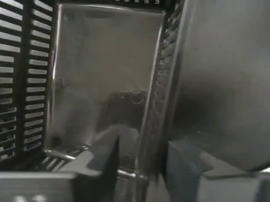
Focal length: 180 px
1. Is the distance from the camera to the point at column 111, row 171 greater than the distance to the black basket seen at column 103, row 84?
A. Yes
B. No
B
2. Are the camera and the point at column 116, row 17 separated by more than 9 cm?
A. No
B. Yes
B
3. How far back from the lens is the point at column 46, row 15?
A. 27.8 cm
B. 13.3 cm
B
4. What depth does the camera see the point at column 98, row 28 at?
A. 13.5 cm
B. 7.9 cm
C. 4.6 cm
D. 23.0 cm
A
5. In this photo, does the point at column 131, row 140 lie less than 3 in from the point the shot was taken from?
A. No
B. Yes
A
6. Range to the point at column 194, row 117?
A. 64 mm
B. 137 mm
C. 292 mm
B
